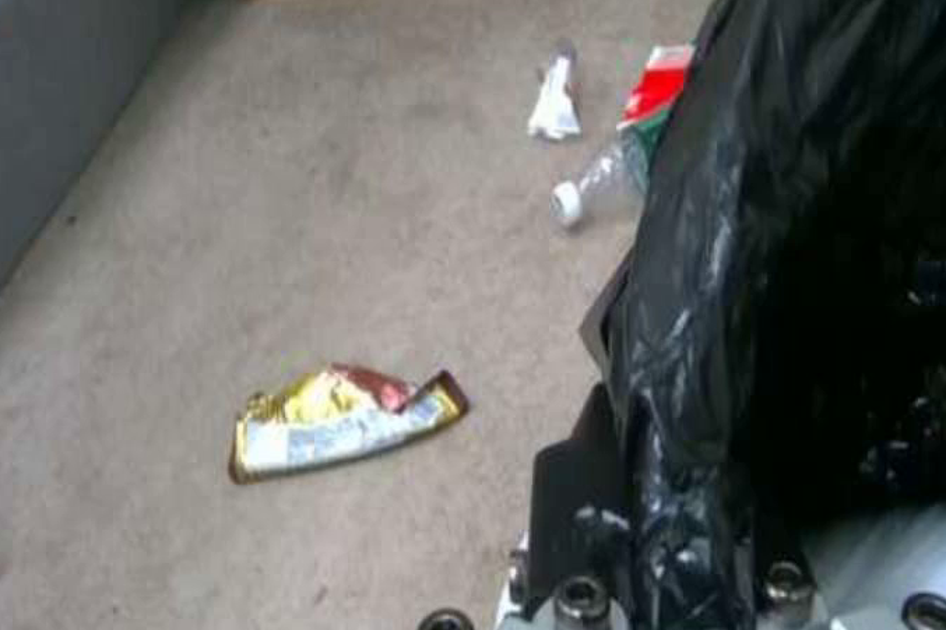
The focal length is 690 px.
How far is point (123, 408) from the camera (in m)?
0.66
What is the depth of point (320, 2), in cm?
107.1
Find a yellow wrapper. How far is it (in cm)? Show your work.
Location: (347, 411)
Opposite edges: (233, 441), (456, 382)
Size in pixels = √((456 - 233)² + (441 - 382)²) = 231 px
Real size ≈ 19.5 cm
Depth = focal length × real size / size in pixels = 690 × 19.5 / 231 = 58.2 cm
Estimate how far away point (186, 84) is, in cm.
97.8
